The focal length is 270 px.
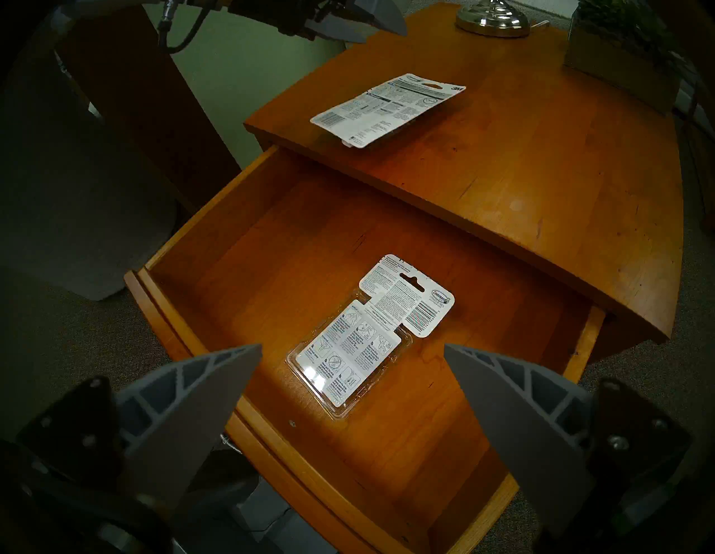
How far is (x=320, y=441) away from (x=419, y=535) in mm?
126

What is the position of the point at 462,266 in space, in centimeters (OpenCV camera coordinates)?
(13.5, -1.1, 33.0)

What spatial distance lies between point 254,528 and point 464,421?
0.576m

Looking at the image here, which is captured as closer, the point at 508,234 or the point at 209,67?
the point at 508,234

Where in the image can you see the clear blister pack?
(350, 356)

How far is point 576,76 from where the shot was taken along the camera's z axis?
12.75 inches

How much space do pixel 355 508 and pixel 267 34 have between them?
98.8 cm

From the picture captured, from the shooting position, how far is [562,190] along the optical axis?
0.237 m

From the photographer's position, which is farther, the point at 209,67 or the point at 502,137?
the point at 209,67

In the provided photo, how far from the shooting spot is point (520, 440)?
0.064 metres

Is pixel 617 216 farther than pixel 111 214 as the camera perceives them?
No

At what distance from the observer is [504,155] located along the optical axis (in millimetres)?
268

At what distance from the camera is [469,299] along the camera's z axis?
0.310 meters

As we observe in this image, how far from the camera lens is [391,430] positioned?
262mm

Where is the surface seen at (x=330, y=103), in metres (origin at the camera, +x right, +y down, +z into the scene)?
(-0.032, -0.244, 0.366)

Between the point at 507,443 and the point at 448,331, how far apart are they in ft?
0.777

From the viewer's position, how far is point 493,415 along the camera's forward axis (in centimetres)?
7.6

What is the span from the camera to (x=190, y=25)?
0.476 metres
